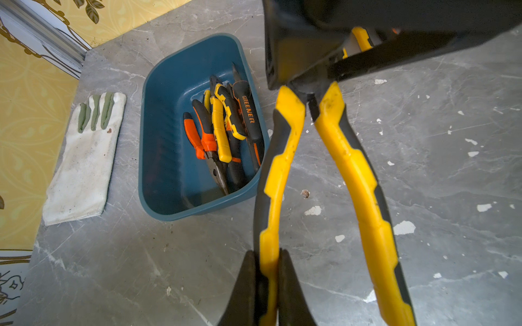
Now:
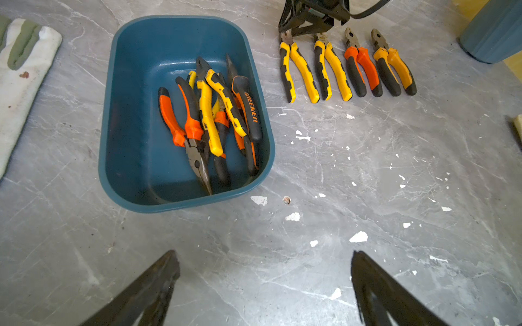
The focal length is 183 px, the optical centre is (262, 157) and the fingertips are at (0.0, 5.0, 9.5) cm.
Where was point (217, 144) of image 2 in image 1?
[225, 151]
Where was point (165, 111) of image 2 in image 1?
[189, 132]
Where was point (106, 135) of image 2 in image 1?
[141, 164]
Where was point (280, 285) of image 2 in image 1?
[304, 283]
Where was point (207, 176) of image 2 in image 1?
[223, 181]
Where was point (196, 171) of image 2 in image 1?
[215, 178]
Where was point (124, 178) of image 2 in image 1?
[160, 193]
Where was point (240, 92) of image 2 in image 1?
[239, 97]
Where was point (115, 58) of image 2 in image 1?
[144, 103]
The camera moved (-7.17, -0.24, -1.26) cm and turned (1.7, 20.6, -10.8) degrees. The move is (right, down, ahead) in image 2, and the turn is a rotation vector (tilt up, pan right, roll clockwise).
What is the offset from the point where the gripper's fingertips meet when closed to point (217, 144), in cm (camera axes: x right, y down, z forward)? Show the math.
Match in image 1: (225, 151)
Lens distortion: small
With the camera's turn undone = (225, 151) rotated by (-1.7, -20.6, 10.8) degrees = (150, 141)
Disparity in x = 150 - 217 = -67 px
Pixels from centre = 150 - 262 = -112 px
Depth = (focal length * move right - pixels from centre * move ahead) / disparity = (183 * (-7.17) - (-112) * (-1.26)) / (-67) = (-1312.11 - 141.12) / (-67) = -1453.23 / (-67) = 21.7 cm
Right of the camera = (x - centre x) * depth / focal length = (217 - 262) * 21.7 / 183 = -5.3 cm
Down from the camera = (y - centre y) * depth / focal length = (144 - 157) * 21.7 / 183 = -1.5 cm
From the fingertips = (right, down, depth) - fingertips = (-5.3, -1.5, 21.7) - (0.0, 5.0, 9.5) = (-5.3, -6.5, 12.2) cm
Is that point where the fingertips would close? no
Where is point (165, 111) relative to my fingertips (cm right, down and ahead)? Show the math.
Match in image 1: (189, 132)
Lens distortion: small
With the camera's turn undone = (189, 132) rotated by (-1.7, -20.6, 10.8) degrees = (104, 108)
Disparity in x = 104 - 165 = -61 px
Pixels from centre = 104 - 262 = -158 px
Depth = (focal length * move right - pixels from centre * move ahead) / disparity = (183 * (-7.17) - (-158) * (-1.26)) / (-61) = (-1312.11 - 199.08) / (-61) = -1511.19 / (-61) = 24.8 cm
Right of the camera ≈ -13.2 cm
Down from the camera ≈ -5.9 cm
From the fingertips = (right, down, depth) - fingertips = (-13.2, -5.9, 24.8) - (0.0, 5.0, 9.5) = (-13.2, -10.9, 15.3) cm
Is that point where the fingertips would close? no
